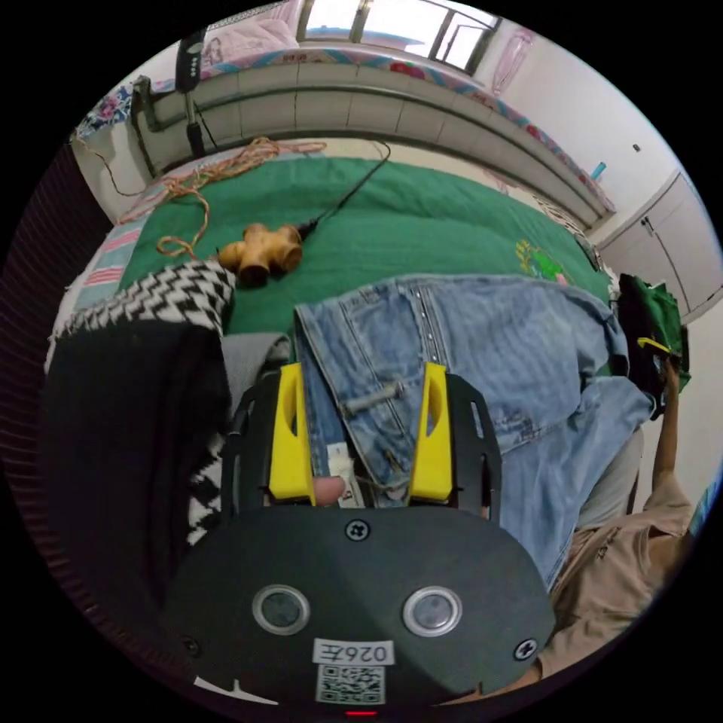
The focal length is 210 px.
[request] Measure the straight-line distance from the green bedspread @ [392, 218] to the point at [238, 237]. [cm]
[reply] 32.2 centimeters
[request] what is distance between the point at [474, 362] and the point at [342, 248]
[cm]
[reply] 30.0 centimeters
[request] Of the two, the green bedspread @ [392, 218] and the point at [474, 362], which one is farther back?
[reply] the green bedspread @ [392, 218]
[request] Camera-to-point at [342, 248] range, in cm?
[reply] 34.7 centimeters
